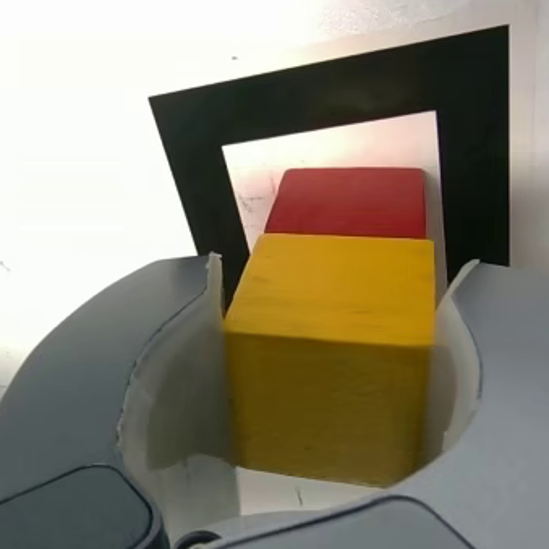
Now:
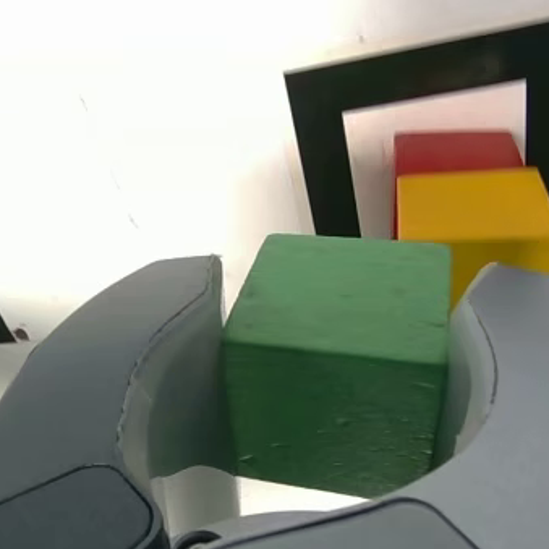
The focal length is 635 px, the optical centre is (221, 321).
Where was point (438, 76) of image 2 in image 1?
[330, 105]
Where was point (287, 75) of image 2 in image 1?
[153, 100]
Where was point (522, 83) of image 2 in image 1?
[432, 116]
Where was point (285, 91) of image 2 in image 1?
[154, 120]
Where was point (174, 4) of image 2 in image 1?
[12, 14]
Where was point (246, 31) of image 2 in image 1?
[100, 48]
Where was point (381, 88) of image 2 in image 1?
[264, 117]
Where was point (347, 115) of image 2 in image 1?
[228, 151]
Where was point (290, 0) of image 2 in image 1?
[146, 11]
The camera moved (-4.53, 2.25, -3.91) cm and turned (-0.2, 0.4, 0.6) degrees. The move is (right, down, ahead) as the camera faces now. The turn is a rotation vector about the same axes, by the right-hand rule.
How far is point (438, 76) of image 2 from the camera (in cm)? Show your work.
In image 1: (330, 105)
Lens distortion: small
Without the rotation = (330, 105) rotated by (0.2, -0.4, -0.6) degrees = (323, 102)
Parallax in x = 323 - 438 = -115 px
Pixels from centre = 323 - 221 = 102 px
Depth = (focal length * move right - pixels from centre * move ahead) / parallax = (635 * (-4.53) - 102 * (-3.91)) / (-115) = (-2876.55 - (-398.82)) / (-115) = -2477.73 / (-115) = 21.5 cm
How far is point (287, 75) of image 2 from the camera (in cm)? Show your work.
In image 1: (153, 100)
Lens distortion: small
Without the rotation = (153, 100) rotated by (0.2, -0.4, -0.6) degrees = (146, 98)
Parallax in x = 146 - 287 = -141 px
Pixels from centre = 146 - 221 = -75 px
Depth = (focal length * move right - pixels from centre * move ahead) / parallax = (635 * (-4.53) - (-75) * (-3.91)) / (-141) = (-2876.55 - 293.25) / (-141) = -3169.8 / (-141) = 22.5 cm
